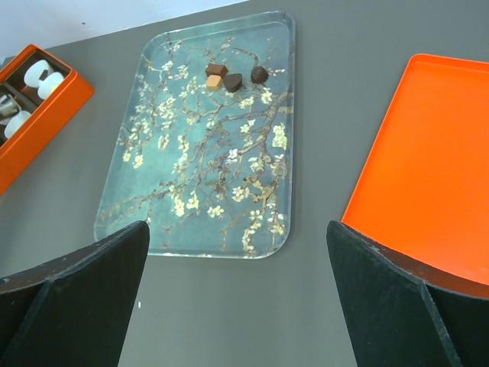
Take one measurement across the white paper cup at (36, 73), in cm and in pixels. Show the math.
Actual size ≈ 6.6 cm
Endpoints: (26, 84), (47, 63)
Size in the image = √((47 − 26)² + (84 − 63)²) = 30 px
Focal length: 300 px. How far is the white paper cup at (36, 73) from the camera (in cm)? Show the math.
Depth = focal length × actual size / size in the image = 300 × 6.6 / 30 = 66.0 cm
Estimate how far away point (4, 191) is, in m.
0.587
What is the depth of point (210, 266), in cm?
40.9
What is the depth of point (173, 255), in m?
0.420
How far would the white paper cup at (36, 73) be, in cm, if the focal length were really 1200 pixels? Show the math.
Depth = focal length × actual size / size in the image = 1200 × 6.6 / 30 = 264.0 cm
